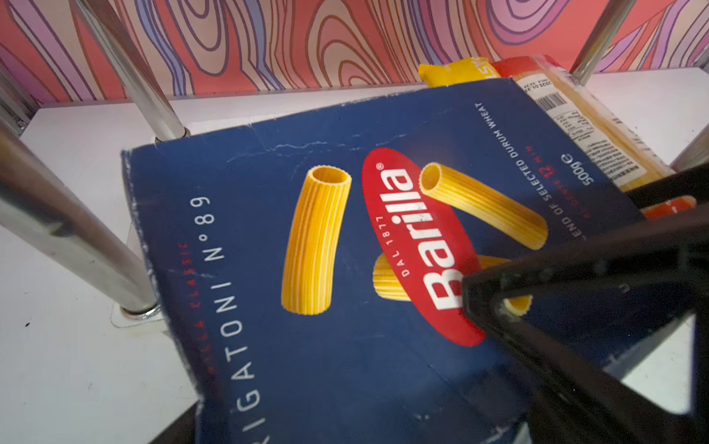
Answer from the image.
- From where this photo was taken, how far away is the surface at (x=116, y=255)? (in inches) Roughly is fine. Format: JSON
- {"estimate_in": 7}
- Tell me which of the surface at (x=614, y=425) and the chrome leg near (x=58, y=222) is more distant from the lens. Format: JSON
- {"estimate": "chrome leg near (x=58, y=222)"}
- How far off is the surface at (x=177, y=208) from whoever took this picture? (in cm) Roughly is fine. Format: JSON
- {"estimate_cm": 12}
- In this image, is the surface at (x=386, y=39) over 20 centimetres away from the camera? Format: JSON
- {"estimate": true}
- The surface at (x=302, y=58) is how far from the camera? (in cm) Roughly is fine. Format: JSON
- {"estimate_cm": 48}
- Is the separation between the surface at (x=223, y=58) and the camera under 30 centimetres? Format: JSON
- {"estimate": false}
